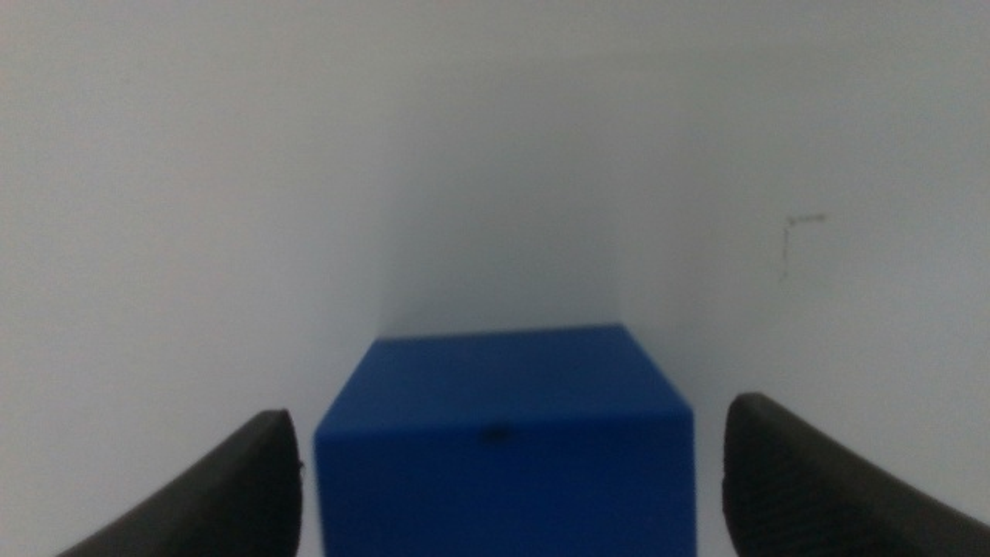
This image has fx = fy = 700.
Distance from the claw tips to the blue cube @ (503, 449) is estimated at 0.6 inches.
